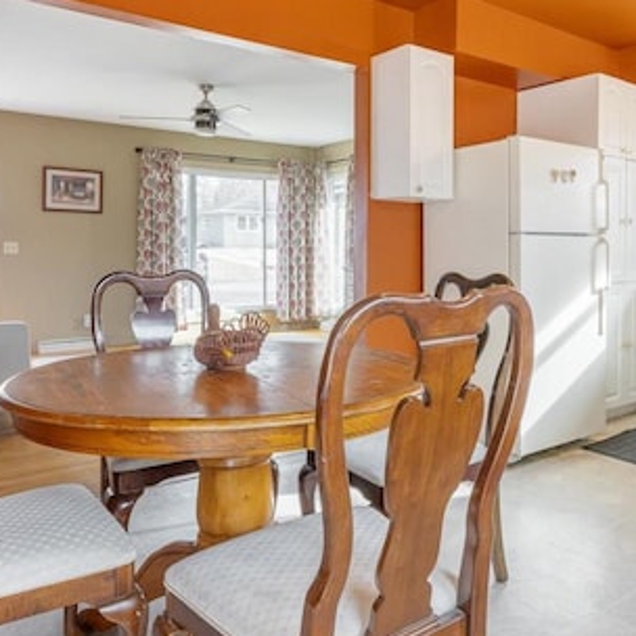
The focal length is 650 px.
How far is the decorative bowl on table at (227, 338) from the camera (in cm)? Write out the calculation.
Edges: (193, 352), (270, 329)
True span ~ 20.7 cm
Apparent span = sqrt((270 - 193)**2 + (352 - 329)**2) = 80 px
Depth = focal length * true span / apparent span = 650 * 20.7 / 80 = 168.2 cm
